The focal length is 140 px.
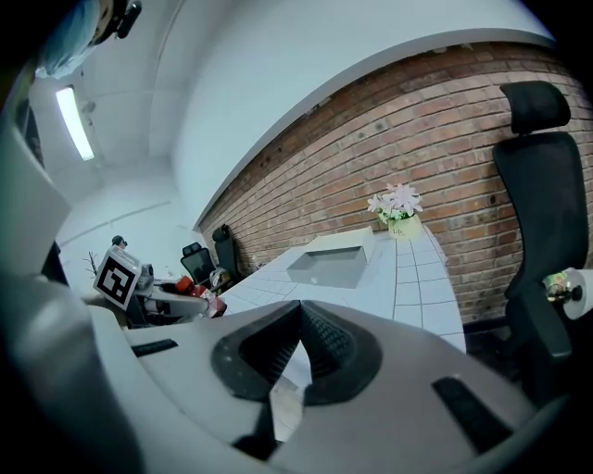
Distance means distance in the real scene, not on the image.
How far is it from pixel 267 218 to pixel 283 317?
1.020 m

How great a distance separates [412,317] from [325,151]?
71.5cm

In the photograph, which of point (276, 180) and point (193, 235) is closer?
point (276, 180)

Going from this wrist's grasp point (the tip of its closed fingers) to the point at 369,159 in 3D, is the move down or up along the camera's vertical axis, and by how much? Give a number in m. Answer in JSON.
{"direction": "up", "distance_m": 0.377}

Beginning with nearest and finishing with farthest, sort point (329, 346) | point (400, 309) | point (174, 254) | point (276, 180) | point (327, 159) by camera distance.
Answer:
1. point (329, 346)
2. point (400, 309)
3. point (327, 159)
4. point (276, 180)
5. point (174, 254)

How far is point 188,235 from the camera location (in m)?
2.368

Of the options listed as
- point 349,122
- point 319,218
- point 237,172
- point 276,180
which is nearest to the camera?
point 349,122

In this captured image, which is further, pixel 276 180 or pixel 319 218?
pixel 276 180

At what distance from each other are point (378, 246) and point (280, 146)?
2.507 ft

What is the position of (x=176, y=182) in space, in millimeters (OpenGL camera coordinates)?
(-2504, 1044, -2227)

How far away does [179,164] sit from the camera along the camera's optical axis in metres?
1.768

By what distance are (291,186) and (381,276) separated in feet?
2.263

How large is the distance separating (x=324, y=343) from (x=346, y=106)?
789 millimetres

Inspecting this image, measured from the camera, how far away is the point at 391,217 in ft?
1.379

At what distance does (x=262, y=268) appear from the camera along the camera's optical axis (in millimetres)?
772

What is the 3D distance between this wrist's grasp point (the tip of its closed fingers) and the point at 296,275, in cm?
36.1

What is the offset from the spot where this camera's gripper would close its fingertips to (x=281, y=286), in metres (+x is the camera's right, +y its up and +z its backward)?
(-0.059, -0.139, -0.382)

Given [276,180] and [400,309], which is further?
[276,180]

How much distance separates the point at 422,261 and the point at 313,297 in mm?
308

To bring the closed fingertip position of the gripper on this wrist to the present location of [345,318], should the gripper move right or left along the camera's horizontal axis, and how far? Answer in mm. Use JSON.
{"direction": "right", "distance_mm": 34}

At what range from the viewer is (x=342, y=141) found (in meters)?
0.566

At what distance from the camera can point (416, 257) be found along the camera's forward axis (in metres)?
0.322

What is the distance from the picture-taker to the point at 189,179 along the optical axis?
1590mm

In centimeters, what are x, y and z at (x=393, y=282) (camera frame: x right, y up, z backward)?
(22.2, -11.6, -28.5)

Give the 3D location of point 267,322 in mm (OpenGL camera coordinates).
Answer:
(-18, -51, -71)

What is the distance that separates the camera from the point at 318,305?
9.5 cm

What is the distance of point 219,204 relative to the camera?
150.8 cm
